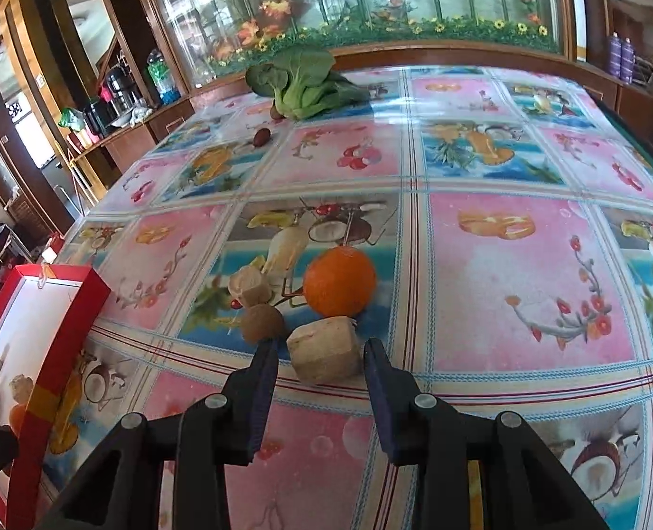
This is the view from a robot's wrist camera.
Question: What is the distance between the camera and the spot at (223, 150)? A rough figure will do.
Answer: The depth is 34 centimeters.

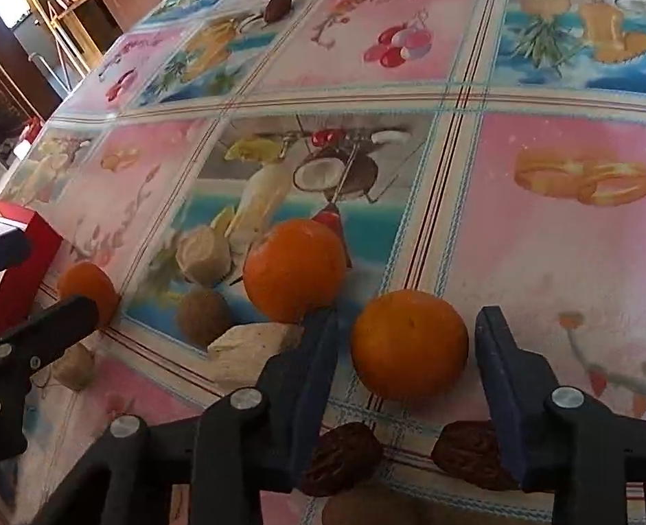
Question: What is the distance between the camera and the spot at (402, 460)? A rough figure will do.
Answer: The depth is 11 centimeters.

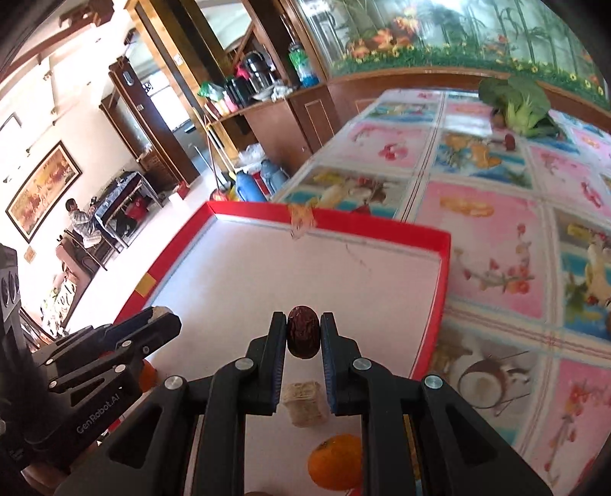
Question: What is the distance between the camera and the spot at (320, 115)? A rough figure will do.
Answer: The depth is 122 centimeters.

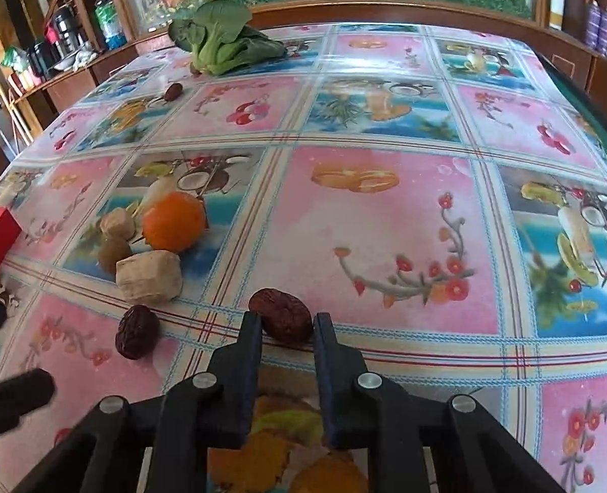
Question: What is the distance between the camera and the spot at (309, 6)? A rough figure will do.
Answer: The depth is 90 centimeters.

